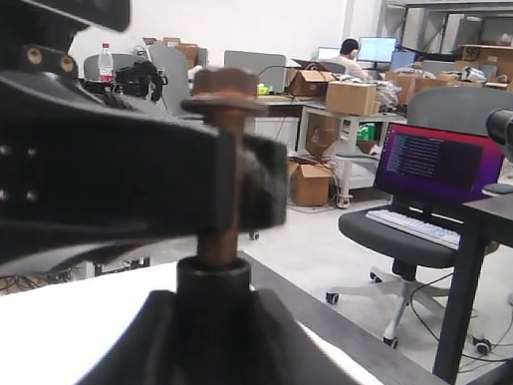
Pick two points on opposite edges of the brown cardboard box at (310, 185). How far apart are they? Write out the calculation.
Physical size ≈ 29.7 cm
Edges: (310, 165), (310, 205)
Size in pixels = 205 - 165 = 40 px
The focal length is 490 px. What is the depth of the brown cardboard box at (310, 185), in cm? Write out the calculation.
Distance = focal length * physical size / size in pixels = 490 * 29.7 / 40 = 363.8 cm
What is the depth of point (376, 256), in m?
2.76
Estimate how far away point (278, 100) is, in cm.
372.7
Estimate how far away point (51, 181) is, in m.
0.12
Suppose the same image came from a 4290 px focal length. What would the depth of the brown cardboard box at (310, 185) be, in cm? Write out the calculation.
Distance = focal length * physical size / size in pixels = 4290 * 29.7 / 40 = 3185.3 cm
